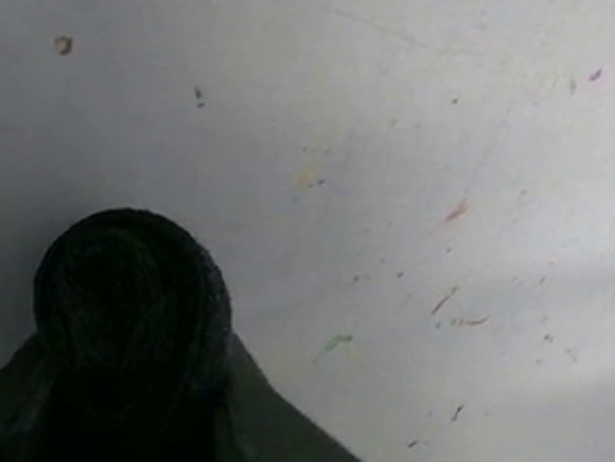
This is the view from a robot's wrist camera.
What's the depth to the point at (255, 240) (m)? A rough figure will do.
0.16 m.

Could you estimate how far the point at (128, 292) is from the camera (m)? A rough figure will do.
0.12 m.

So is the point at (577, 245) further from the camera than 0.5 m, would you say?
No.

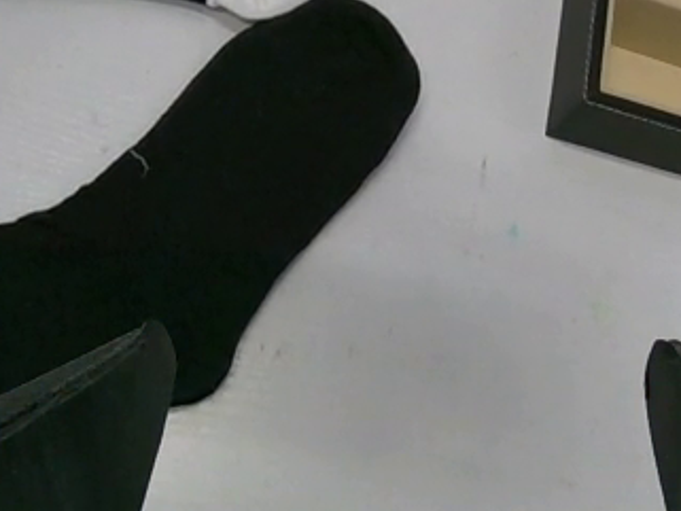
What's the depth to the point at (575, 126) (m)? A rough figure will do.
0.40 m.

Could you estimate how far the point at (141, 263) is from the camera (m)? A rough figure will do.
0.36 m.

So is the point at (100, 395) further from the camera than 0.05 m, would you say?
Yes.

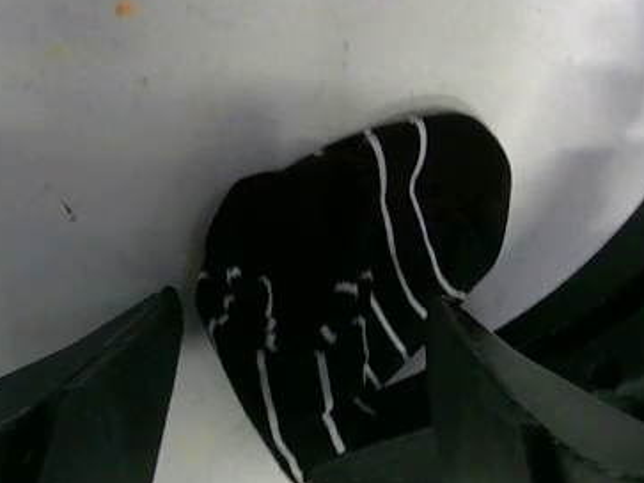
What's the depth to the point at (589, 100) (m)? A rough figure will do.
0.21 m.

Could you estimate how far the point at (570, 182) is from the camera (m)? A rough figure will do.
0.23 m.

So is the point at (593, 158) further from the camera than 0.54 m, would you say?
No.

